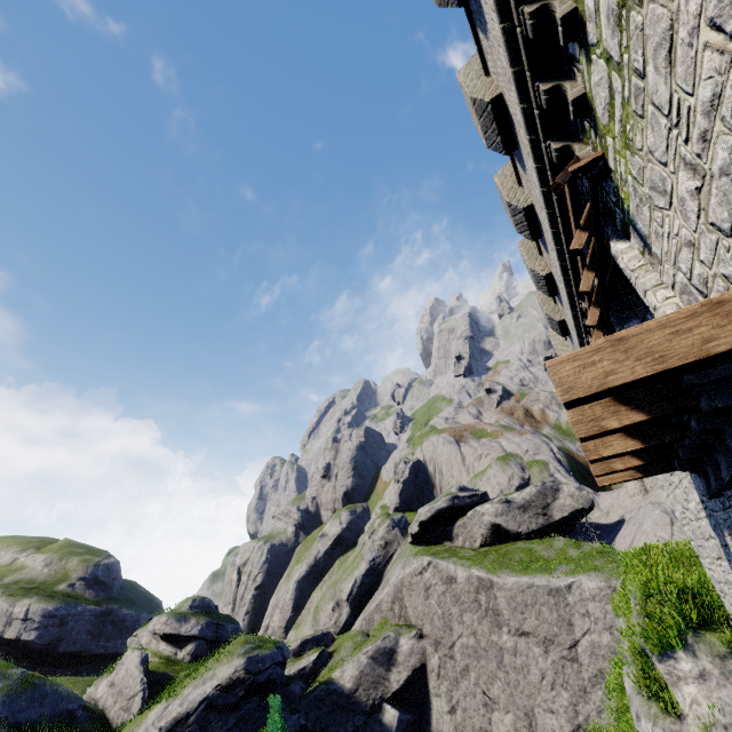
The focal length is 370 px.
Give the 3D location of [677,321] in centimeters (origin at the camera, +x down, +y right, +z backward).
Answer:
(-44, 309, -363)

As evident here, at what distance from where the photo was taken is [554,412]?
240 ft

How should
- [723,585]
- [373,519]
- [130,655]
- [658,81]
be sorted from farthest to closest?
[373,519]
[130,655]
[723,585]
[658,81]

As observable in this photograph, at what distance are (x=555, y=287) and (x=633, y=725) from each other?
21183mm

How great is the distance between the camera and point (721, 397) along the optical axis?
420cm

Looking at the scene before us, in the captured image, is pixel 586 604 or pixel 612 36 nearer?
pixel 612 36

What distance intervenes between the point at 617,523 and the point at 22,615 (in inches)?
2679

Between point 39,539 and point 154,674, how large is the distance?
42.6 meters

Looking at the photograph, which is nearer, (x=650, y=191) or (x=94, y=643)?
(x=650, y=191)

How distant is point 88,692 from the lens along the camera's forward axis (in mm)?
30891

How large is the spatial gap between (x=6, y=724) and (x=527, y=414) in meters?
77.3

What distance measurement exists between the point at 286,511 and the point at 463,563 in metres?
53.0

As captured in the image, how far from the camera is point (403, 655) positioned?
3322 centimetres

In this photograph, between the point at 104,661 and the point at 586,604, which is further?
the point at 104,661

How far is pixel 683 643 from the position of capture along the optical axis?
12.3 m

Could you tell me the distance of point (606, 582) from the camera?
2448cm

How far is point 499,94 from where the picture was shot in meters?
7.25

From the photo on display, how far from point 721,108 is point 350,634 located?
4635cm

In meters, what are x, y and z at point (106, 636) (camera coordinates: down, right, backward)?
(33.65, -32.23, -45.53)

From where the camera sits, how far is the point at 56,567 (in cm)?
4991

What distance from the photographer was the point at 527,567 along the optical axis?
3023 centimetres

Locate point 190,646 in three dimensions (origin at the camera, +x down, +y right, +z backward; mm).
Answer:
(26492, -16564, -34531)

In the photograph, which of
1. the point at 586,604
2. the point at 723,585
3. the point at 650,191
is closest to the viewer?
the point at 650,191
